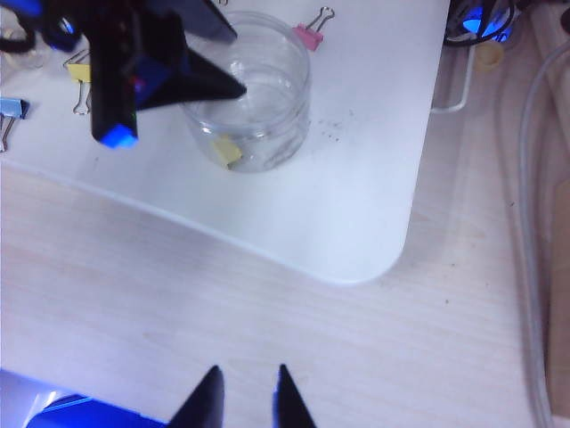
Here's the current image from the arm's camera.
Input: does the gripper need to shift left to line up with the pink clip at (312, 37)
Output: No
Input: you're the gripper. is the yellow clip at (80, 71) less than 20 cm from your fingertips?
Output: No
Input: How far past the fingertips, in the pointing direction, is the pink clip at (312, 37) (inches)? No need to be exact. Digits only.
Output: 13
